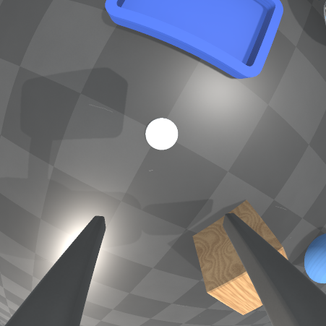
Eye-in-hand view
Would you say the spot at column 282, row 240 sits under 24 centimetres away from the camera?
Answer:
Yes.
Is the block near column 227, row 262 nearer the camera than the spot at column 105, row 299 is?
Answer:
Yes.
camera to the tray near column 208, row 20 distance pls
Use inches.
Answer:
3.4 inches.
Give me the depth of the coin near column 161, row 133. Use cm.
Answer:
10.8 centimetres.
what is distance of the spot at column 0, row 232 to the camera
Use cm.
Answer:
13.3 centimetres.
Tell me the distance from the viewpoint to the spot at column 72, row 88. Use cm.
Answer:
9.8 centimetres.
